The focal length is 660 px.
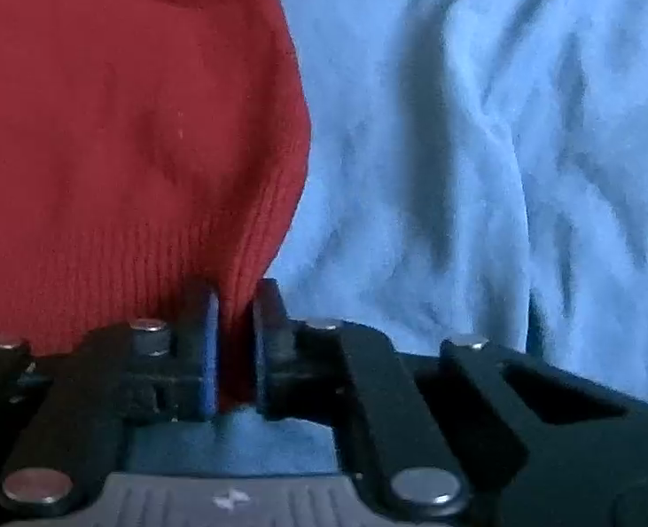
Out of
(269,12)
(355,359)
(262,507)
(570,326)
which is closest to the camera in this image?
(262,507)

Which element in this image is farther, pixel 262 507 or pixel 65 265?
pixel 65 265

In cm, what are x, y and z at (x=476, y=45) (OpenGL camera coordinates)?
(5.0, 6.8, -20.0)

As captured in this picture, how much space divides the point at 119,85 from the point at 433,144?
0.098 m

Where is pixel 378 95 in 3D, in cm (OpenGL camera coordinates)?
(1.7, 5.1, -19.7)

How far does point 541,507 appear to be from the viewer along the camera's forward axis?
6.1 cm

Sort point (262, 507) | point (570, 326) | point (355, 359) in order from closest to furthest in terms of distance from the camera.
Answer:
point (262, 507)
point (355, 359)
point (570, 326)

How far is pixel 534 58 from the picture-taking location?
0.644 ft

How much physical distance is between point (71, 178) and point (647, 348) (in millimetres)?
166

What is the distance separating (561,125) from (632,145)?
0.023 metres

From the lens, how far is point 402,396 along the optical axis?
0.268 ft

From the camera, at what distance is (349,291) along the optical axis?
6.70 inches

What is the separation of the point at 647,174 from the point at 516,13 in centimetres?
7.4

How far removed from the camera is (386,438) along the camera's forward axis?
7.2 cm

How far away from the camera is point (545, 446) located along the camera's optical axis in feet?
0.228

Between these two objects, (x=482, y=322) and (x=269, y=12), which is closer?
(x=482, y=322)

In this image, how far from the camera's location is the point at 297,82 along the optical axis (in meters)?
0.189

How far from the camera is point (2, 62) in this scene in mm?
205

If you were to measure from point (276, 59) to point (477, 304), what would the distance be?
0.093 meters

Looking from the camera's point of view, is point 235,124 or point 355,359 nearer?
point 355,359

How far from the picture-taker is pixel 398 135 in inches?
7.49

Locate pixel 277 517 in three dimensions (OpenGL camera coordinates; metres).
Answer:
(-0.004, -0.024, -0.059)

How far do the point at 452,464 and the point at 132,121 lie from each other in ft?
0.500
